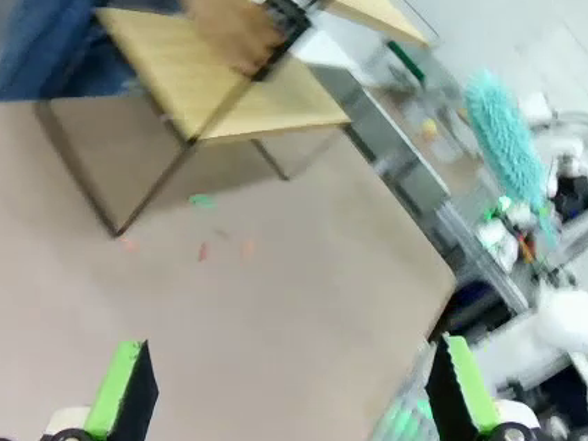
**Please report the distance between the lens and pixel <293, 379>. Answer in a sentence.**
In camera coordinates, pixel <293, 379> has a depth of 613 millimetres.

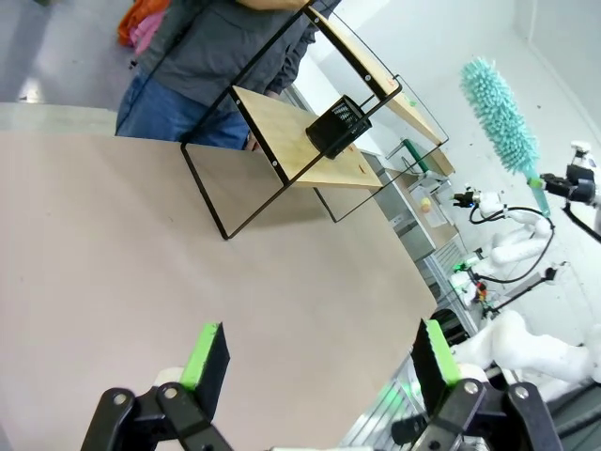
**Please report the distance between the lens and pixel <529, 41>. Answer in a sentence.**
In camera coordinates, pixel <529, 41> has a depth of 2798 millimetres.

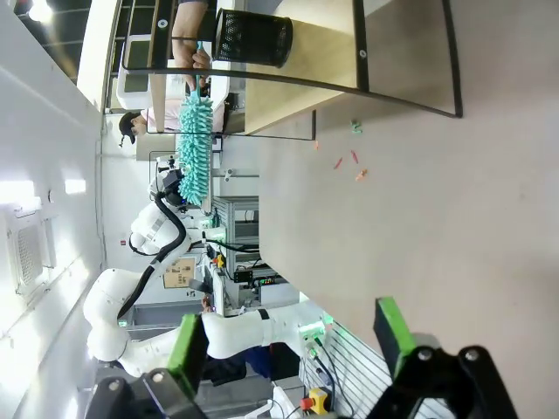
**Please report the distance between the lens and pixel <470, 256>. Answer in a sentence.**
In camera coordinates, pixel <470, 256> has a depth of 356 millimetres.

